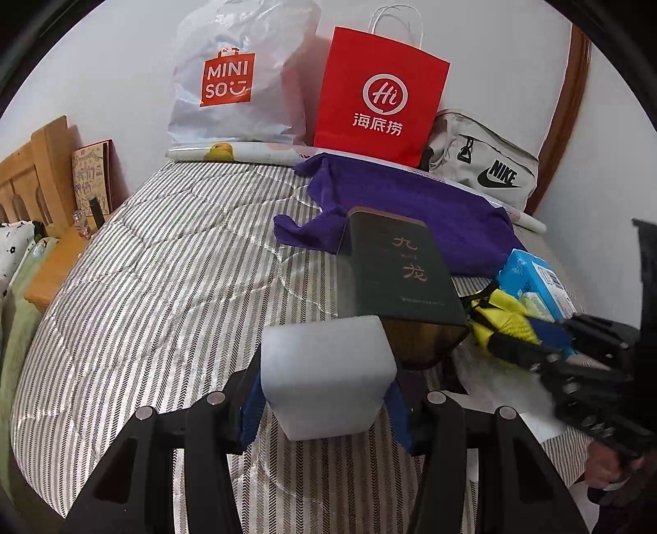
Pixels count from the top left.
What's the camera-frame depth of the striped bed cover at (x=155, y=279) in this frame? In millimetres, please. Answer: About 196 mm
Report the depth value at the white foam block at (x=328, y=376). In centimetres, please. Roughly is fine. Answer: About 8 cm
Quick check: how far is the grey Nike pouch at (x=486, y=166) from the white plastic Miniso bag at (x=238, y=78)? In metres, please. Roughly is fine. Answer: About 0.51 m
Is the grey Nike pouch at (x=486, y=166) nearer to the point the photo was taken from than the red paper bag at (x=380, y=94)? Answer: No
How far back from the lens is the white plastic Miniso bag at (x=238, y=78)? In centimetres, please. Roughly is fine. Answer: About 27 cm
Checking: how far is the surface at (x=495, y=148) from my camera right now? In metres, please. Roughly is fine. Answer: About 0.41 m
